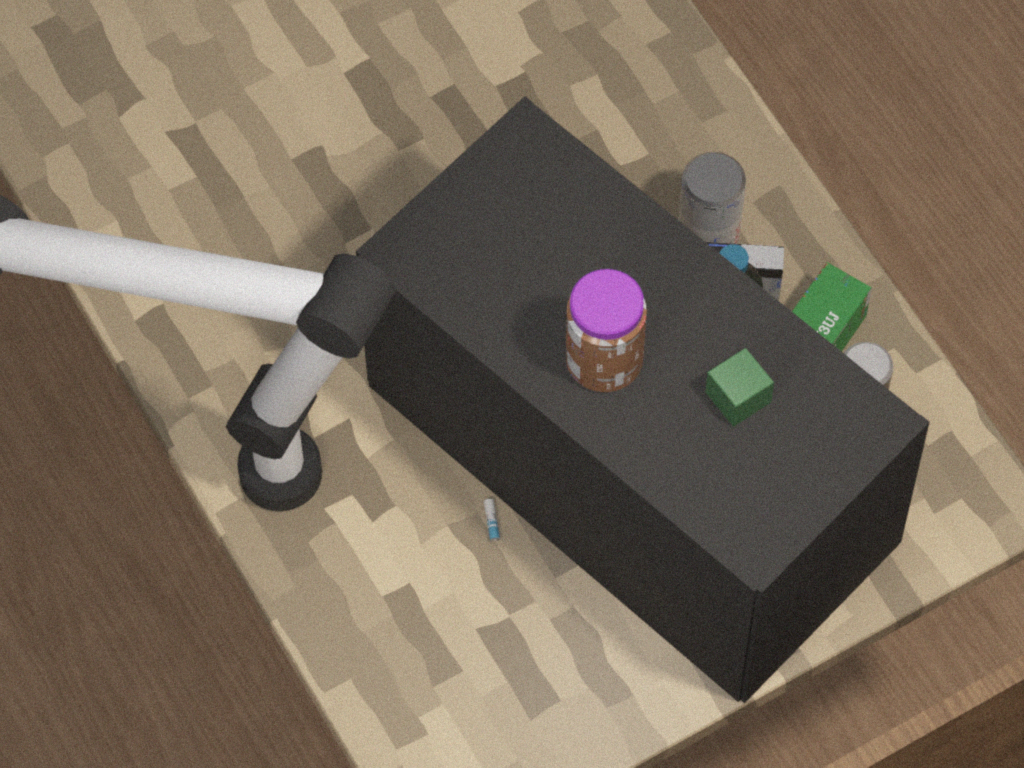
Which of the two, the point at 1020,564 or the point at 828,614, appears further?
the point at 1020,564

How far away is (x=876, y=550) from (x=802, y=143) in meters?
1.285

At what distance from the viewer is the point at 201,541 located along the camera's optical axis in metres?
4.464

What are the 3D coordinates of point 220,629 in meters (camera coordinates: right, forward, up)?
(-0.364, 4.410, -0.306)

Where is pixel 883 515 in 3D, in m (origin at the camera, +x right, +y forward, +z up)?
(0.362, 3.450, -0.128)

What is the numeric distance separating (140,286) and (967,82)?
1826mm

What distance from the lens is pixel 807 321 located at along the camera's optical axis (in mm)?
3634

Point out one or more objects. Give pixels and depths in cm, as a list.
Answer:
- box (834,305): 364.2 cm
- battery (491,520): 359.7 cm

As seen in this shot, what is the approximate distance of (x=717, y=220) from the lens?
12.007 ft

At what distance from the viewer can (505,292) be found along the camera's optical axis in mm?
3405

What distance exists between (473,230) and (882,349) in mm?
438

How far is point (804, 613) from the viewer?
3462mm

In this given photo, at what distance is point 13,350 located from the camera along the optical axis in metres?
4.585

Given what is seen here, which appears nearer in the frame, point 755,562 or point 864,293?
point 755,562

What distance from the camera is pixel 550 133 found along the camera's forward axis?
348.4cm

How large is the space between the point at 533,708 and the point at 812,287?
0.529 meters

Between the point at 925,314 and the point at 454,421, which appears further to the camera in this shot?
the point at 925,314

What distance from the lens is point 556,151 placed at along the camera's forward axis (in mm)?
3475
